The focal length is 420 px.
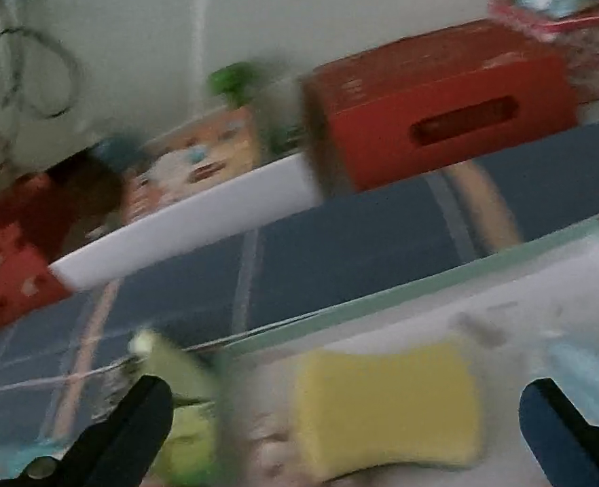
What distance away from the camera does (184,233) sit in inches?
19.95

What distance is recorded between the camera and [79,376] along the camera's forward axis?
15.24 inches

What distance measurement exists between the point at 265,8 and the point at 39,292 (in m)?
0.594

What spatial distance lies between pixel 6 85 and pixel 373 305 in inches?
31.91

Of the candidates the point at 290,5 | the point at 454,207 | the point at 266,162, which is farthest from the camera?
the point at 290,5

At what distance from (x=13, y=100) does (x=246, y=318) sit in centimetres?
69.9

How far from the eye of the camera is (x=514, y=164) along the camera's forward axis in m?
0.368

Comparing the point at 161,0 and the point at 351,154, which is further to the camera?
the point at 161,0

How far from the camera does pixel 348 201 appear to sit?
429mm

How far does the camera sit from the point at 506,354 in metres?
0.234

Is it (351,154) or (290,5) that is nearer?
(351,154)

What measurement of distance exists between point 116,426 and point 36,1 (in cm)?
81.8

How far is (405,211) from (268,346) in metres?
0.181

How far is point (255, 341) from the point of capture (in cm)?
29.4

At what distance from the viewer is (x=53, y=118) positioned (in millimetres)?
695

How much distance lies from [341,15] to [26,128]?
0.643 m

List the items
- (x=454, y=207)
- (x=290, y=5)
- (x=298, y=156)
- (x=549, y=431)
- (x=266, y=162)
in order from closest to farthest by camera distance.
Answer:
(x=549, y=431), (x=454, y=207), (x=298, y=156), (x=266, y=162), (x=290, y=5)

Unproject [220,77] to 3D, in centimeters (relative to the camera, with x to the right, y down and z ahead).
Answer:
(-13.4, -27.3, 64.4)

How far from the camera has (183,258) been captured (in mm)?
469

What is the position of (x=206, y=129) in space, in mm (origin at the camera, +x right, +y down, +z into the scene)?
(-145, -174, 614)

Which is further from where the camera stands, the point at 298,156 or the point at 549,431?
the point at 298,156

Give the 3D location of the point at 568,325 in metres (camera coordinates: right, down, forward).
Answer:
(0.172, 0.053, 0.226)

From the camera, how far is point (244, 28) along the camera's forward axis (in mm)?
642
